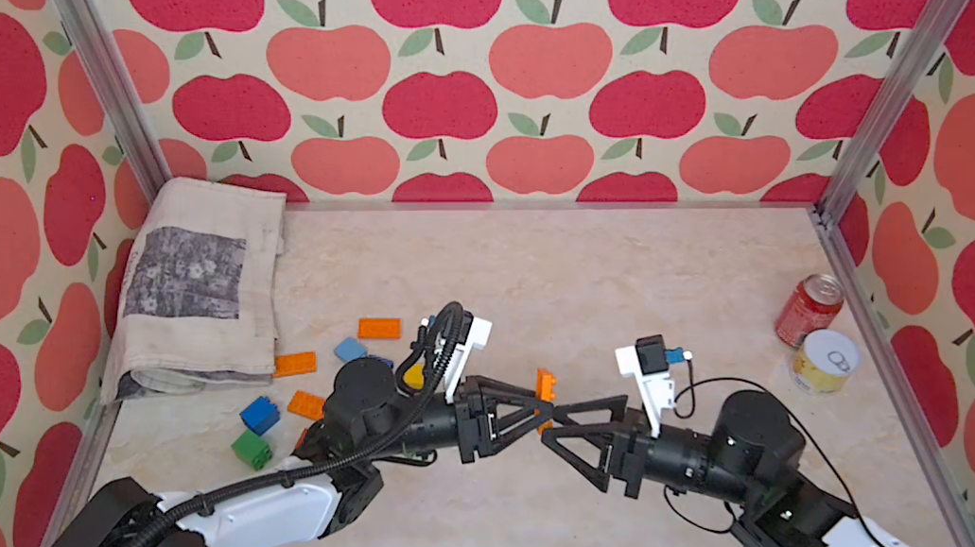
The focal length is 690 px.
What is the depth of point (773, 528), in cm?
60.0
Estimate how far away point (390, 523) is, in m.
0.887
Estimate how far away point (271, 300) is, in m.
1.106
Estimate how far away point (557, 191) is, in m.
1.274
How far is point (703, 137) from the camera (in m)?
1.173
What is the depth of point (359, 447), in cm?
65.1
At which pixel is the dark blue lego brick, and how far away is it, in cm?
(259, 415), 95.2 cm
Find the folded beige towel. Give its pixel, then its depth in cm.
(195, 309), 101.9 cm
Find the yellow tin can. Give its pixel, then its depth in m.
(825, 359), 0.961 m
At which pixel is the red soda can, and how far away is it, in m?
(811, 306), 0.968 m
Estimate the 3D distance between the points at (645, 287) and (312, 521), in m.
0.699
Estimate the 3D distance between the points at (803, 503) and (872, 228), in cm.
71.7
